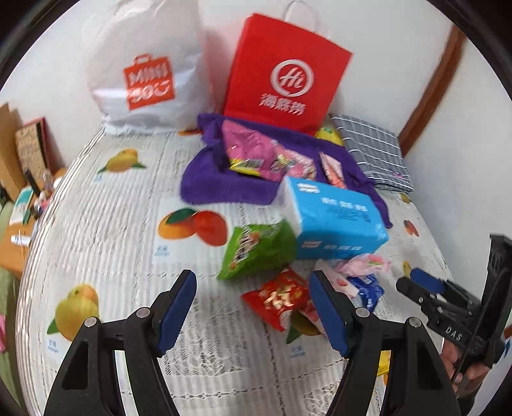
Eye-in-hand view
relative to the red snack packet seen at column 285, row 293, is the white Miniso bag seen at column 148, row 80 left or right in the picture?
left
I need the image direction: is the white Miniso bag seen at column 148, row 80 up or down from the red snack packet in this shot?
up
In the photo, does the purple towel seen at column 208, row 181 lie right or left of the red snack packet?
left
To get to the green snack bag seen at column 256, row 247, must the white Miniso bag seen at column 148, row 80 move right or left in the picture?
right
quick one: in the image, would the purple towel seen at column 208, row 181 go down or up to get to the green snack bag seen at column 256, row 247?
down
